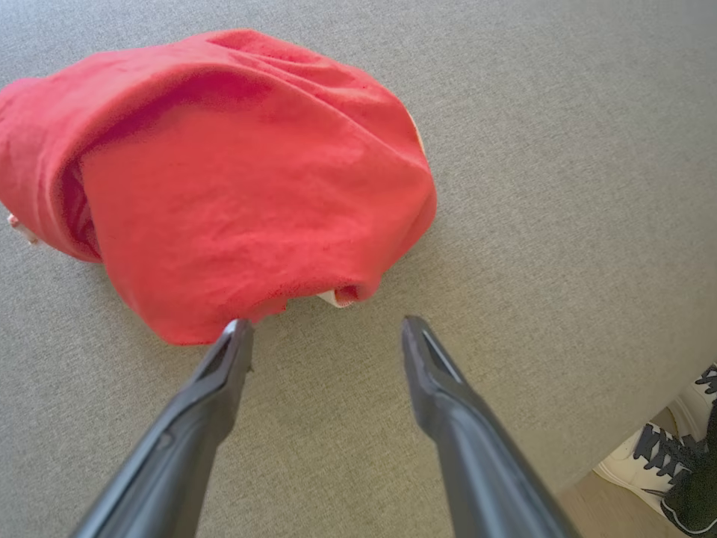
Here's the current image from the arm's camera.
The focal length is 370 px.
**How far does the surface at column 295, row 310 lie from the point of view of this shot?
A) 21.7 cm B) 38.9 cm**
A)

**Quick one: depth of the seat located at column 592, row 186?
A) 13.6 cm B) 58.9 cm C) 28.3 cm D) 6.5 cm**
C)

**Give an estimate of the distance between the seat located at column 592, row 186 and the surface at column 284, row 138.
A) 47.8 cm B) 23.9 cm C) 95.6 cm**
B)

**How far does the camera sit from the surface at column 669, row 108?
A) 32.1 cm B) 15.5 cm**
A)

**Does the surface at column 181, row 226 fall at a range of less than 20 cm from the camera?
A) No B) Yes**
B)

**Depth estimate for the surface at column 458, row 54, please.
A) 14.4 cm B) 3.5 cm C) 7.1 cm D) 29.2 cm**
D)

